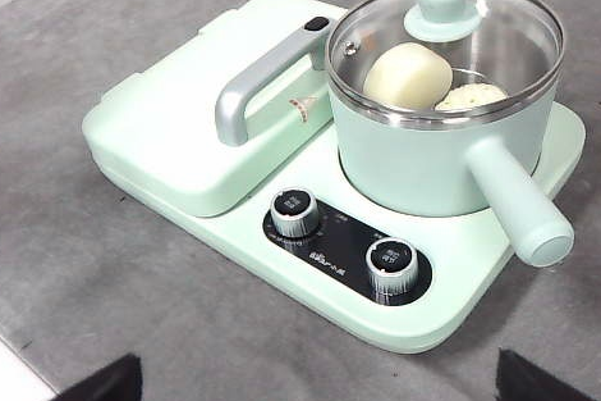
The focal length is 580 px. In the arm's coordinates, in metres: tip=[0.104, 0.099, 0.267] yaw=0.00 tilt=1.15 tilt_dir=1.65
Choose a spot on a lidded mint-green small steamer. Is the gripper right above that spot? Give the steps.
Lidded mint-green small steamer: at (443, 133)
Spot straight below the gripper: below the image
Gap right in the image ≈ 0.056 m
Gap up in the image ≈ 0.222 m
Image right, in the arm's axes = (cos(yaw), sin(yaw)) = (cos(0.00), sin(0.00)) = (1.000, 0.000)
Image up, in the arm's axes = (-sin(yaw), cos(yaw)) = (0.000, 1.000)
Move = gap right · image right + gap up · image up = 0.056 · (1.000, 0.000) + 0.222 · (0.000, 1.000) = (0.056, 0.222) m
Target = tip + move = (0.104, 0.099) + (0.056, 0.222) = (0.160, 0.321) m
Length of the move = √(0.056² + 0.222²) = 0.229 m
Lined up (within 0.02 m)? 0.229 ≥ 0.02, so no
